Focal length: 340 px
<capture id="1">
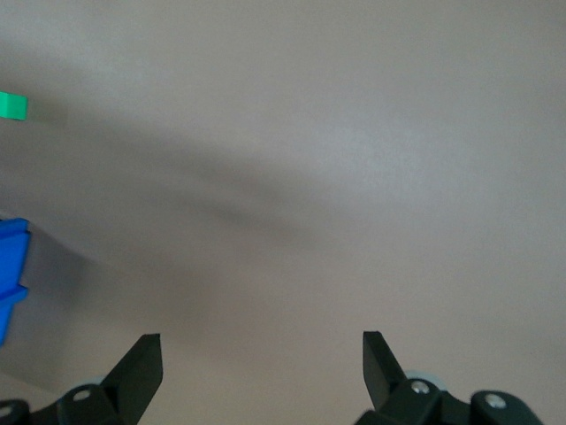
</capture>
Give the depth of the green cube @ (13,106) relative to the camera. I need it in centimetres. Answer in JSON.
{"answer_cm": 51.5}
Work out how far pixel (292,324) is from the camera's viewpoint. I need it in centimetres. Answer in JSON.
{"answer_cm": 54.7}
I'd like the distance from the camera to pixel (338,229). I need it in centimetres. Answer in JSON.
{"answer_cm": 51.7}
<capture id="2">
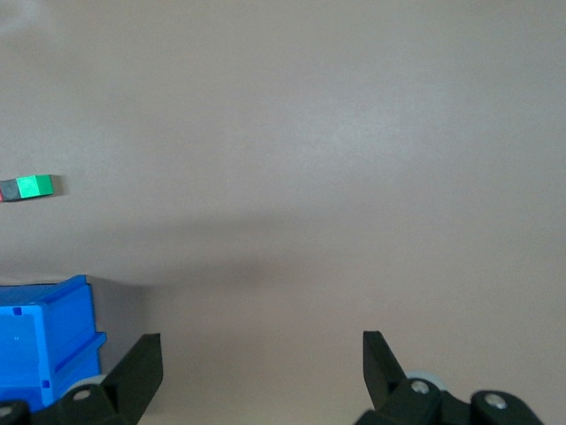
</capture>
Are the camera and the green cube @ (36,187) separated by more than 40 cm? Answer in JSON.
{"answer": true}
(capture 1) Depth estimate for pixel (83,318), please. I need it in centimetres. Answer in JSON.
{"answer_cm": 58.2}
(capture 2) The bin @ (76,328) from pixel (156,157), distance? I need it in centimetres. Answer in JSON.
{"answer_cm": 33.4}
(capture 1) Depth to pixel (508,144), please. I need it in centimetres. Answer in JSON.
{"answer_cm": 47.4}
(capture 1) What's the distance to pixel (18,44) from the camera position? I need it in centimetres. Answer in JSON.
{"answer_cm": 52.3}
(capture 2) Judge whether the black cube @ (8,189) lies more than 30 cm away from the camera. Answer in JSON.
{"answer": true}
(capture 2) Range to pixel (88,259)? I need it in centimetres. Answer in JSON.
{"answer_cm": 64.6}
